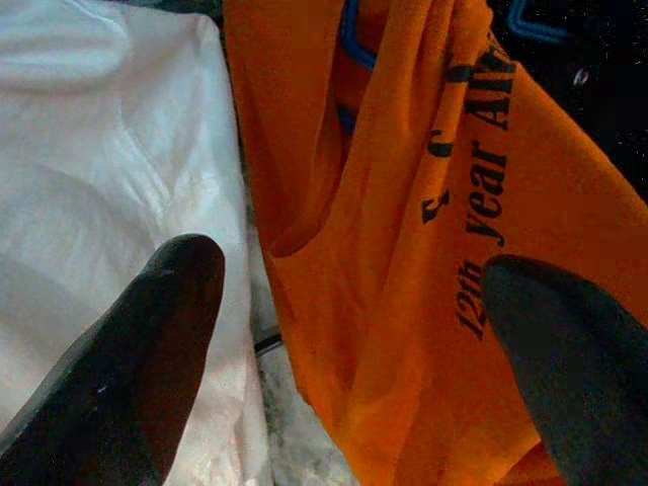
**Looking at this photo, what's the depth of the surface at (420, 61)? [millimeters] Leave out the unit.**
173

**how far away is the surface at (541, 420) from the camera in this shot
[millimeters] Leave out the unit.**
77

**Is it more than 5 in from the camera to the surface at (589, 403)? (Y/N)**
N.

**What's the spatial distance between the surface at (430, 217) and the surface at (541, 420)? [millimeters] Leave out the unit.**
132

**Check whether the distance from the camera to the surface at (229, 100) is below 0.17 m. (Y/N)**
N.

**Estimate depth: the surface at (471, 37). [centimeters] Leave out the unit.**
16.3

